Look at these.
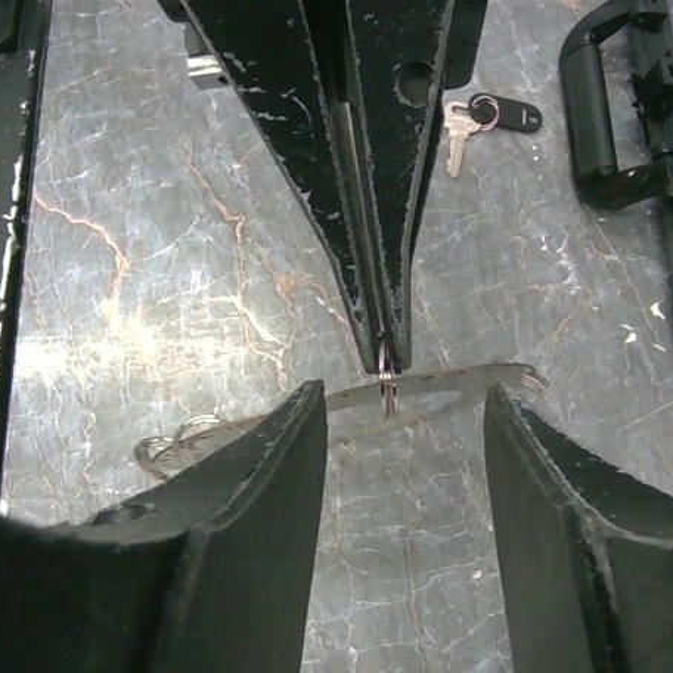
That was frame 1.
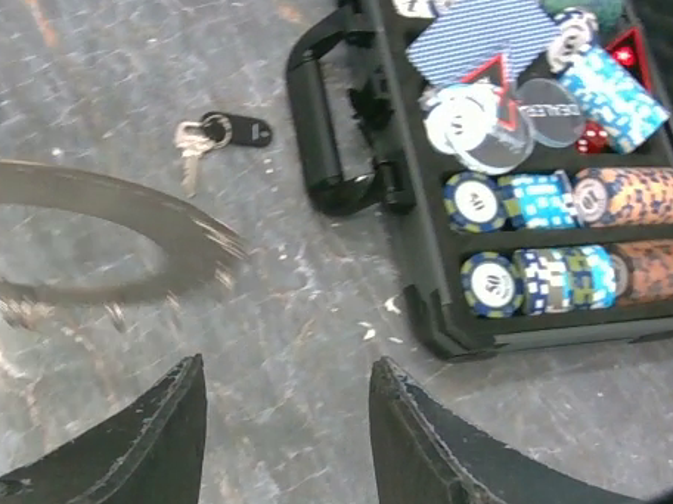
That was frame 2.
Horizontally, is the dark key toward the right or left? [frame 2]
left
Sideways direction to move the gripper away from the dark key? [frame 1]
left
